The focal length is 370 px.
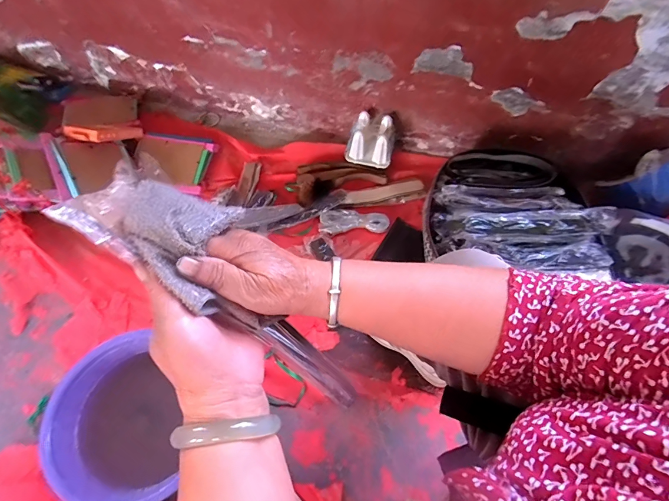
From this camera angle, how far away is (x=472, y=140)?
1012mm

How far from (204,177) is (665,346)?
1.017m

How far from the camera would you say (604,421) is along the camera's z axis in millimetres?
221

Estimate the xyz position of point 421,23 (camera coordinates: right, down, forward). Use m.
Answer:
(0.190, -0.495, 0.810)

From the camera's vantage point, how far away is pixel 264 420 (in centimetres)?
26.3

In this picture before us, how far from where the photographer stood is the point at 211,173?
3.382ft

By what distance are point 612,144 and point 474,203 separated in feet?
1.480

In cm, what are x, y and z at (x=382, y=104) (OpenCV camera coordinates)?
(12.9, -39.1, 99.6)

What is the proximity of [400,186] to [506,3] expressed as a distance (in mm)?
456

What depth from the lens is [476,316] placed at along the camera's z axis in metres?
0.300

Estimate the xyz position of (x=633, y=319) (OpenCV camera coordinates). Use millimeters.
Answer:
(190, 44, 235)

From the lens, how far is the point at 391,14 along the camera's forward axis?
2.655ft

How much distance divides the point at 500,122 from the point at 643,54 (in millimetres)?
295

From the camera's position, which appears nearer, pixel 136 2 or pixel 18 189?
pixel 18 189

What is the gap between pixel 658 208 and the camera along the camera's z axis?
0.844m

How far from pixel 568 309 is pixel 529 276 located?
0.154ft

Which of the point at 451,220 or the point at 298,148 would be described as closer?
the point at 451,220

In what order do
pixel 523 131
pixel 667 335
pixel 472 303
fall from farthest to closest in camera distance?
pixel 523 131 > pixel 472 303 > pixel 667 335

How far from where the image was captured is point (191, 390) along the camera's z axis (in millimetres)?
250

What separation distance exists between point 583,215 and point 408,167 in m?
0.452

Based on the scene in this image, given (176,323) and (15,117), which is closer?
(176,323)

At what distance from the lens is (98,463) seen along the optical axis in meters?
0.644

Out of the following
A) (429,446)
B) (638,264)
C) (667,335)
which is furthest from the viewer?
(638,264)
